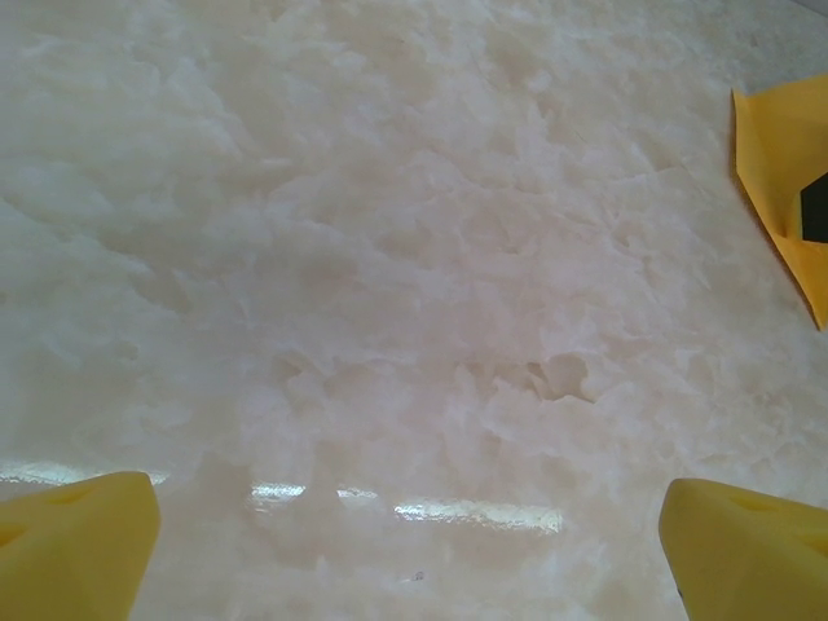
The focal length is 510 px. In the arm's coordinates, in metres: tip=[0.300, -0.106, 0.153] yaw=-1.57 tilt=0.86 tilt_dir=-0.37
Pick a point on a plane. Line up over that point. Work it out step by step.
Plane: at (776, 167)
Spot straight below the gripper: (280, 493)
Error right in the picture ≈ 0.355 m
Error up in the picture ≈ 0.240 m
Picture right, in the arm's axes = (cos(yaw), sin(yaw)) = (cos(-1.57), sin(-1.57)) = (0.001, -1.000)
Picture up, in the arm's axes = (-sin(yaw), cos(yaw)) = (1.000, 0.001)
Move = error right · picture right + error up · picture up = 0.355 · (0.001, -1.000) + 0.240 · (1.000, 0.001) = (0.240, -0.355) m
New position = tip + move = (0.300, -0.106) + (0.240, -0.355) = (0.540, -0.461) m
Distance to move = √(0.240² + (-0.355)²) = 0.429 m
Lined up to begin with (within 0.02 m)? 0.429 ≥ 0.02, so no
